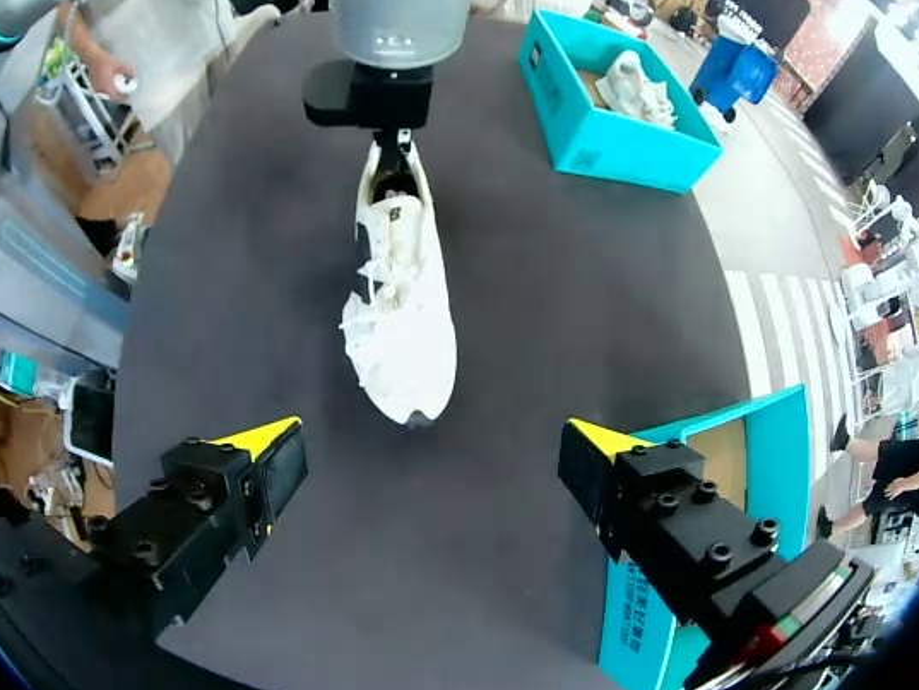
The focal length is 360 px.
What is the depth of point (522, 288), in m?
0.451
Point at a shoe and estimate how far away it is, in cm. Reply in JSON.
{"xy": [397, 322], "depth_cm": 31.9}
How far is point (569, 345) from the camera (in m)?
0.429
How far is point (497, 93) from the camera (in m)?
0.606
